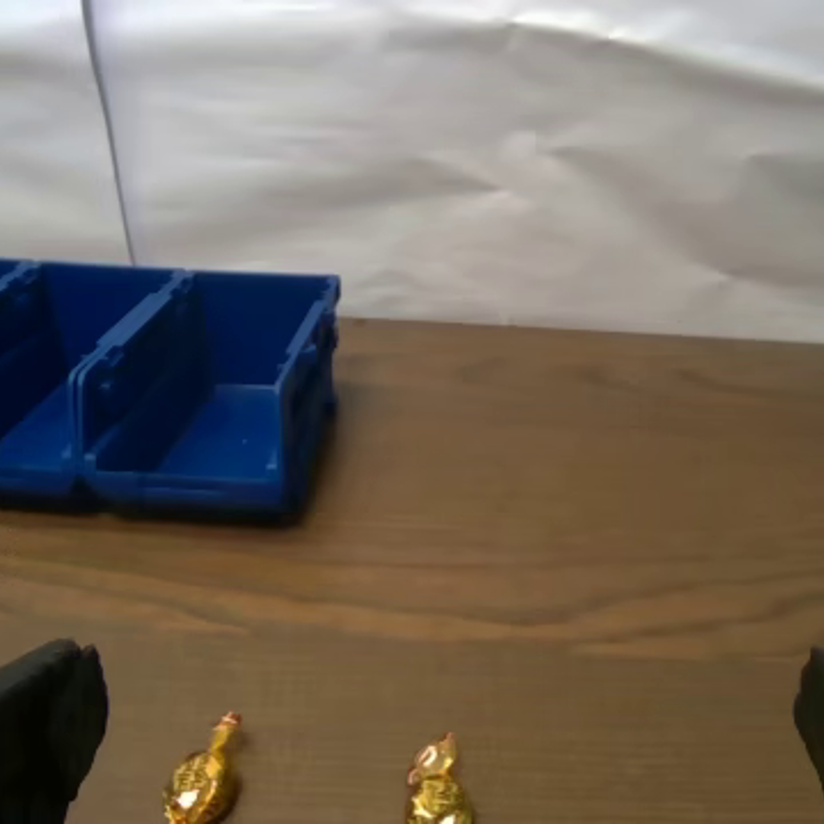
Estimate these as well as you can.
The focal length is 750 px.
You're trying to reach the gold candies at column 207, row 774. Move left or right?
Left.
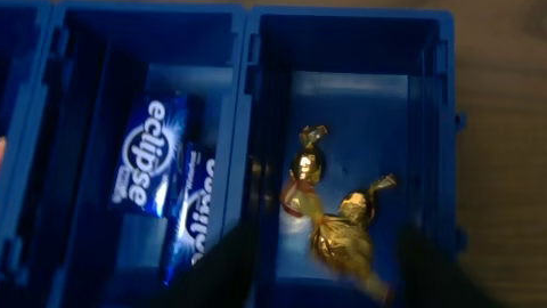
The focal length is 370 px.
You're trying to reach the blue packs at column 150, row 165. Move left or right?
Left.
